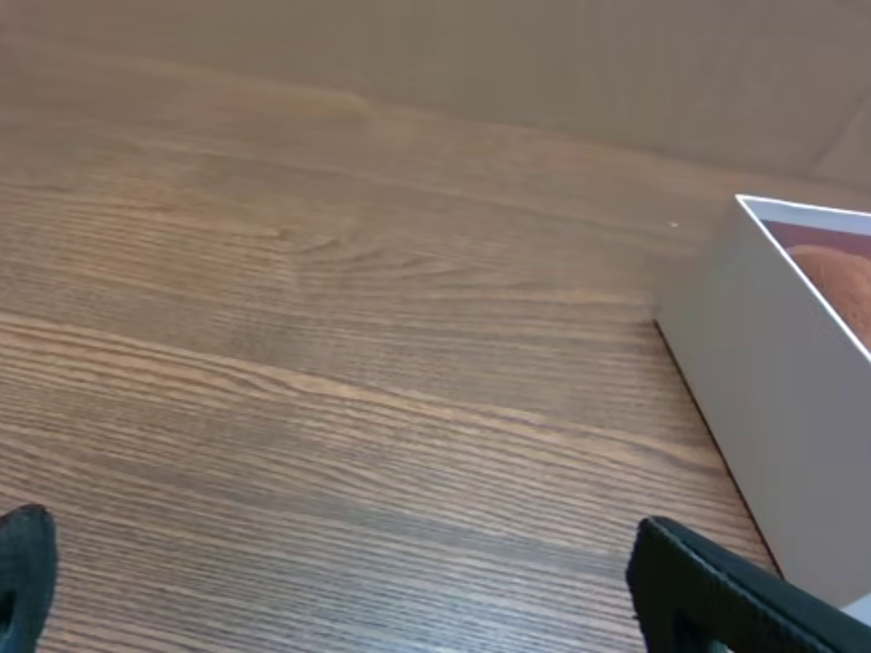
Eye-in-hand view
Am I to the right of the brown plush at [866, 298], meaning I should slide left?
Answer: Nope.
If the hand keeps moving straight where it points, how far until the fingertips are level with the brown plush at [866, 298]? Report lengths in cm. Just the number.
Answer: 18.8
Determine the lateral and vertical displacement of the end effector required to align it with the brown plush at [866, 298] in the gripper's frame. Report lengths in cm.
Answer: right 24.9 / down 3.8
